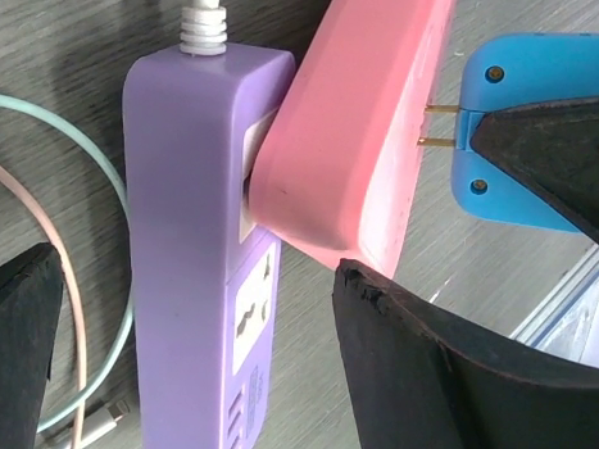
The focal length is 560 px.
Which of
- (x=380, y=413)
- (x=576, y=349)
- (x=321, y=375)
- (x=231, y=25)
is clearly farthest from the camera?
(x=576, y=349)

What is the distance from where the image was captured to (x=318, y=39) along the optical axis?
16.1cm

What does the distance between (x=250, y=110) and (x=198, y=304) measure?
0.058 meters

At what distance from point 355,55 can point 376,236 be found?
0.169ft

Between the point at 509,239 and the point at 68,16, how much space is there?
38.3 cm

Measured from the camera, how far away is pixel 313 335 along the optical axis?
297 millimetres

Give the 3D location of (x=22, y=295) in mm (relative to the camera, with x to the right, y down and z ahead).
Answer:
(-57, 15, 107)

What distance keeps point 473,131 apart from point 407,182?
0.094ft

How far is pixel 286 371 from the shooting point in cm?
29.3

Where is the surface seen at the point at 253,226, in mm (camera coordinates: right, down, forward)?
(-14, 0, 158)

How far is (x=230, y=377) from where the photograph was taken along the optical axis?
175mm

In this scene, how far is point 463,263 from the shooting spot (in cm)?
40.2

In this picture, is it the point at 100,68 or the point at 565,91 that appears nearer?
the point at 100,68

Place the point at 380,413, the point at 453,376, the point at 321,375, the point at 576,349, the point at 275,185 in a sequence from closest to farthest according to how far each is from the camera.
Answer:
the point at 453,376 → the point at 380,413 → the point at 275,185 → the point at 321,375 → the point at 576,349

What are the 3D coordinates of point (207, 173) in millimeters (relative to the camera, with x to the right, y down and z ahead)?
(-23, -13, 136)

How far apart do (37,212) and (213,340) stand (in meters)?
0.062

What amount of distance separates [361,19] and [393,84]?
0.025 metres

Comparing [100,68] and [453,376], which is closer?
[453,376]

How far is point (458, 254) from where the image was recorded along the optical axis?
1.278ft

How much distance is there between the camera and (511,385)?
0.229ft

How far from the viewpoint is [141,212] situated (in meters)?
0.148

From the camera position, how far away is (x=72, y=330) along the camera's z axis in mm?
180

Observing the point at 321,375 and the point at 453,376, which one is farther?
the point at 321,375
